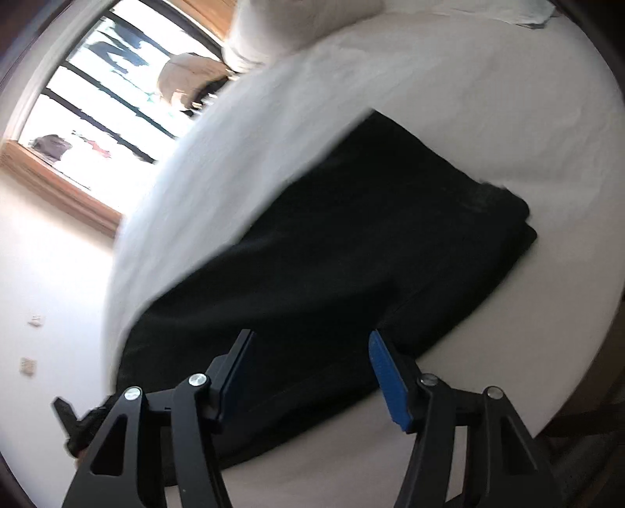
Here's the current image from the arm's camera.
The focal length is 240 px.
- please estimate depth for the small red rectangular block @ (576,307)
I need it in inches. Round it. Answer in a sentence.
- This image doesn't seem to have a small red rectangular block in it.
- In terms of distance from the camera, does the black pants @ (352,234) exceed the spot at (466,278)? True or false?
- true
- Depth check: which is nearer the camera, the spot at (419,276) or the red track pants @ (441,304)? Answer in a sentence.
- I don't see any red track pants in this image.
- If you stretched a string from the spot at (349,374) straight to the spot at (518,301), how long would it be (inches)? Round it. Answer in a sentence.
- The spot at (518,301) lies at a distance from the spot at (349,374) of about 5 inches.
